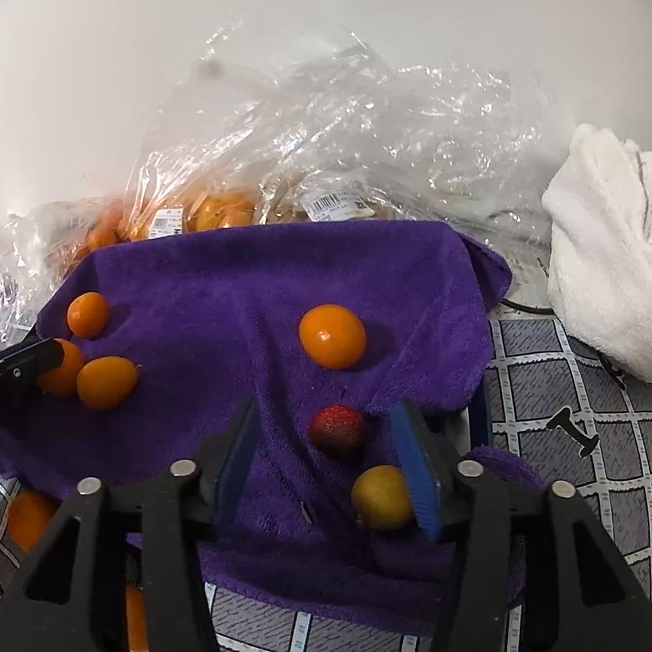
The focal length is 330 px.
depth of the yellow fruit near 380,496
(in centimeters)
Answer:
Roughly 10 centimeters from the viewpoint.
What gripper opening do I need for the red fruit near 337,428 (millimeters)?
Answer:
25 millimeters or so.
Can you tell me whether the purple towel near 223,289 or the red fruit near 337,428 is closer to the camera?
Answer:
the red fruit
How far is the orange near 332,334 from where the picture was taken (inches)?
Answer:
The depth is 6 inches.
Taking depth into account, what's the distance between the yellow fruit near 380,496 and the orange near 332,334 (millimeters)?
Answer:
Best guess: 79 millimeters.
